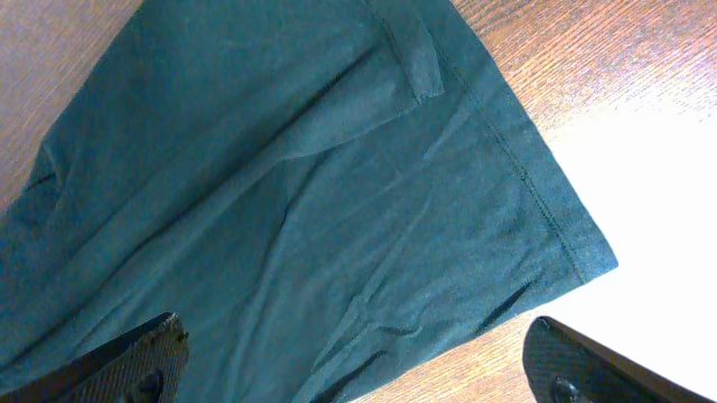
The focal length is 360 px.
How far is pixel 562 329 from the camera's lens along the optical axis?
82 mm

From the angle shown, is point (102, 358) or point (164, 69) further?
point (164, 69)

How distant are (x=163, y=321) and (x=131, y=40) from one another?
0.28 m

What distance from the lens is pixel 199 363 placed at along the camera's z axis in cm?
31.3

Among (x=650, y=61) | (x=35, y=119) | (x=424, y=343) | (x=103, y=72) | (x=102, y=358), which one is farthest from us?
(x=35, y=119)

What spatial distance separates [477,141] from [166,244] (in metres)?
0.26

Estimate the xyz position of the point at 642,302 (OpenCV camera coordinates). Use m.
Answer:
(0.188, 0.067, 0.236)

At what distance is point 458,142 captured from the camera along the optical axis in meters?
0.24

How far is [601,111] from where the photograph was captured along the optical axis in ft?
0.73

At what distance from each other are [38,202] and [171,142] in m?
0.15

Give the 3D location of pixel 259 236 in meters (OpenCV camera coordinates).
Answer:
(-0.075, 0.029, 0.284)

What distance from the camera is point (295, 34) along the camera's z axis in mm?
254

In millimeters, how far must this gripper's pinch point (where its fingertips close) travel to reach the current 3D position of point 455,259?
176

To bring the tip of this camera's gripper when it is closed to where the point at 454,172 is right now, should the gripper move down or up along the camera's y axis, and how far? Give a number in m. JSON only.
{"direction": "up", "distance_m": 0.053}

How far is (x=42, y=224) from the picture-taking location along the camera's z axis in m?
0.33

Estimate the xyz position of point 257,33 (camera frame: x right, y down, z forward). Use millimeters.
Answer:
(-70, -120, 260)

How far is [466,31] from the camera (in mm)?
232

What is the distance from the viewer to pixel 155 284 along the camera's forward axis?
0.31m

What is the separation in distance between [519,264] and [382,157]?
119mm

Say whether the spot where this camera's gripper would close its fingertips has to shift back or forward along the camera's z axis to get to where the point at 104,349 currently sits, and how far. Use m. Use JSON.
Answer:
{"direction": "back", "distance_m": 0.025}

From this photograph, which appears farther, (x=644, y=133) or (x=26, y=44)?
(x=26, y=44)

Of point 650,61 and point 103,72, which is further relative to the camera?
point 103,72

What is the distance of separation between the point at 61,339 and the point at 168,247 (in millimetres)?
156

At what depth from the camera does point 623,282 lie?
23.6cm

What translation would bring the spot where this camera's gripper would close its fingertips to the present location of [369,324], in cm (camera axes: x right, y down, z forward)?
(1.1, 5.9, 18.1)

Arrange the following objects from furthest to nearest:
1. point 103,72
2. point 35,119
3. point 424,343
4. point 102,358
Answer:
point 35,119, point 103,72, point 424,343, point 102,358

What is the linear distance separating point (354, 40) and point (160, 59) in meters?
0.15
